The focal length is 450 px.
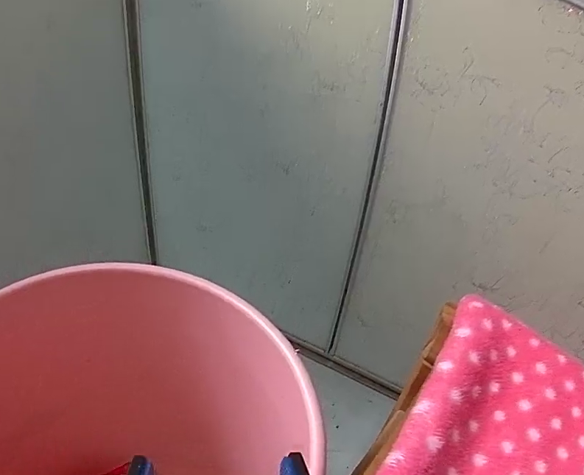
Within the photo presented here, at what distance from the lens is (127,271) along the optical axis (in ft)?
0.81

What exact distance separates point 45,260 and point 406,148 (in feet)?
1.66

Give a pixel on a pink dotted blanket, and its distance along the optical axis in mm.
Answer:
(503, 443), 180 mm

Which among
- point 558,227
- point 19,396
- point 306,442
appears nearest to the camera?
point 306,442

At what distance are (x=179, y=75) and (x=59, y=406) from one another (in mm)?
487

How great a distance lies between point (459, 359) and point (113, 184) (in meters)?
0.61

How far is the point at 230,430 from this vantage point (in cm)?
26.9

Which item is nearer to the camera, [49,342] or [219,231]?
[49,342]

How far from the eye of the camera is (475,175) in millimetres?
495

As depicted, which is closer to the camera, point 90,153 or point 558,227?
point 558,227

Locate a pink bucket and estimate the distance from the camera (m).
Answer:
(46, 356), 0.250 m

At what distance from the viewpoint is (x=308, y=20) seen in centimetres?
49.5

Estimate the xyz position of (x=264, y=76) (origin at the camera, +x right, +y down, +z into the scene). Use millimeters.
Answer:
(-28, -208, 557)

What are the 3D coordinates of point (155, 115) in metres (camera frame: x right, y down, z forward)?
(-0.200, -0.195, 0.663)

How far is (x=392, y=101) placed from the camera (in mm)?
502

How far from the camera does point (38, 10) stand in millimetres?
442

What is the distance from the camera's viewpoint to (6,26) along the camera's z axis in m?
0.41

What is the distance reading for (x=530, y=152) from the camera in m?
0.45

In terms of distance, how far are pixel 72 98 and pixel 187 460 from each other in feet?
1.58
